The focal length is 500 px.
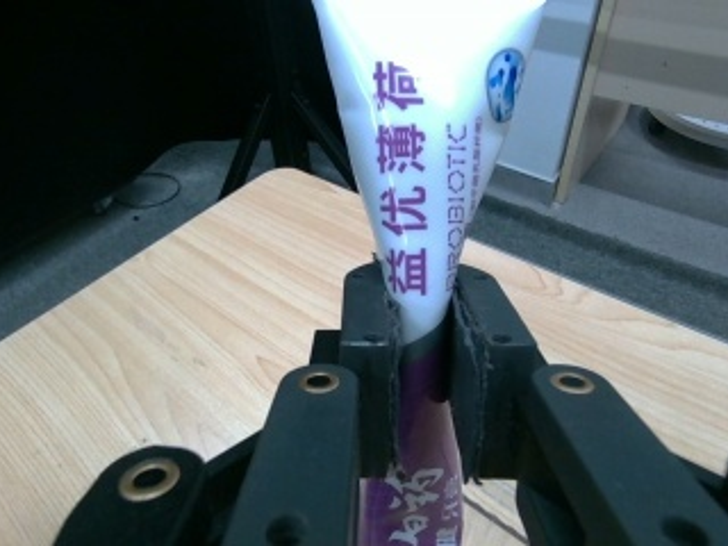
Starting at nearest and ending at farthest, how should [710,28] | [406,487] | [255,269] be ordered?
[406,487]
[255,269]
[710,28]

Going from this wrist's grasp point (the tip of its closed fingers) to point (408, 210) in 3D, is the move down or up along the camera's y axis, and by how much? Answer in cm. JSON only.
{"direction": "up", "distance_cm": 1.7}

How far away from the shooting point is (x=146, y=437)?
11.31 inches

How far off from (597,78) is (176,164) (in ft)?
4.356

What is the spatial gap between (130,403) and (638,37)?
1197 millimetres

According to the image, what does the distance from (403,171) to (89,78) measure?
4.770 ft

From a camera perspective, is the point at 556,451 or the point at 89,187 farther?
the point at 89,187

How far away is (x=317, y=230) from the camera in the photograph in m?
0.417

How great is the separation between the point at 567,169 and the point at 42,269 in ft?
4.782

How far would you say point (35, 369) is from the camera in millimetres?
329

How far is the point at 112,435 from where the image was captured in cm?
29.1

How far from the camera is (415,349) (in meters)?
0.092

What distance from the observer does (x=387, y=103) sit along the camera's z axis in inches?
2.97

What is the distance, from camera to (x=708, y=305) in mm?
1098

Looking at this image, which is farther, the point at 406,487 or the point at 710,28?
the point at 710,28

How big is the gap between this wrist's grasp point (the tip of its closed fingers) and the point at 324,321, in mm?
236

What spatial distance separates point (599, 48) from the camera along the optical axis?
1.097 metres

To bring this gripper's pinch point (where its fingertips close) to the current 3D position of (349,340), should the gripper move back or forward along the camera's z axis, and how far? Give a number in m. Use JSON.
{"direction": "back", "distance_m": 0.036}

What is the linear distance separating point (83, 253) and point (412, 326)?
1544mm

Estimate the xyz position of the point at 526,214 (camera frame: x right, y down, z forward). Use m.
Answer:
(0.455, -0.162, 1.372)

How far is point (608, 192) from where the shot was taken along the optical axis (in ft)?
4.599

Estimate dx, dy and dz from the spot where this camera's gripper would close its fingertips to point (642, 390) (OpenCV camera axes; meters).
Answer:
(0.156, 0.064, 0.179)

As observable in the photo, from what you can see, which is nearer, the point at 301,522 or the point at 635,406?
the point at 301,522

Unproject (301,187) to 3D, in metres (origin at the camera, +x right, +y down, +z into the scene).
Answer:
(-0.058, -0.080, 0.465)

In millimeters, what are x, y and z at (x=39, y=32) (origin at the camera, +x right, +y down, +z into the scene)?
(-737, -547, 1129)

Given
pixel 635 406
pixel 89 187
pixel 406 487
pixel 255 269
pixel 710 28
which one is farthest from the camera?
pixel 89 187

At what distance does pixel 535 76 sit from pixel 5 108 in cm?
126.3
